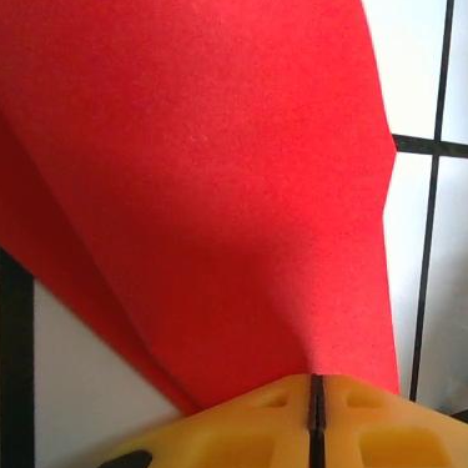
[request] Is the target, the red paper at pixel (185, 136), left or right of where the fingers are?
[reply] Left.
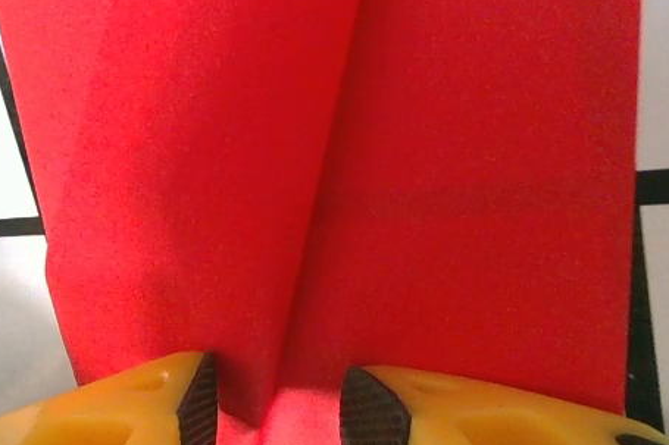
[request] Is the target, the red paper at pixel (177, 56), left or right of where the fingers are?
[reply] Left.
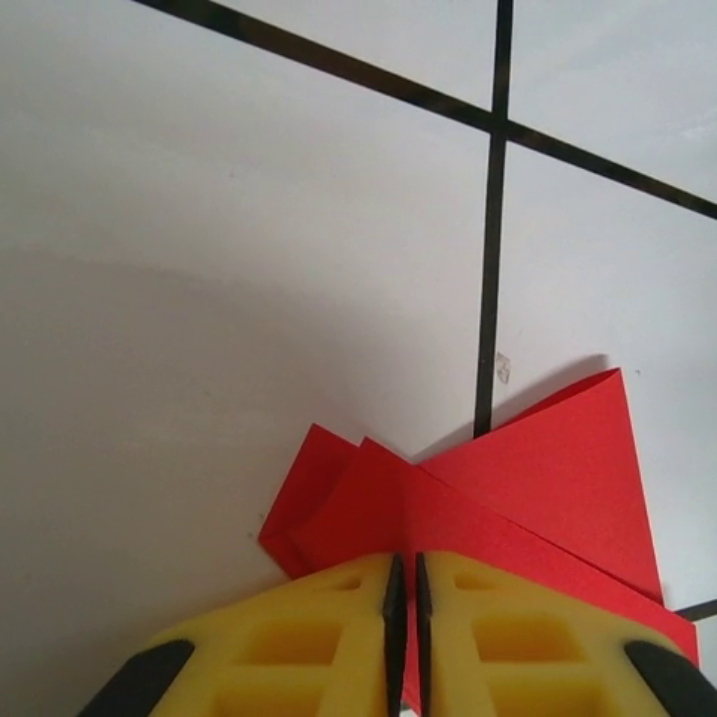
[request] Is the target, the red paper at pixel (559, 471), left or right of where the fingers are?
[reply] Right.
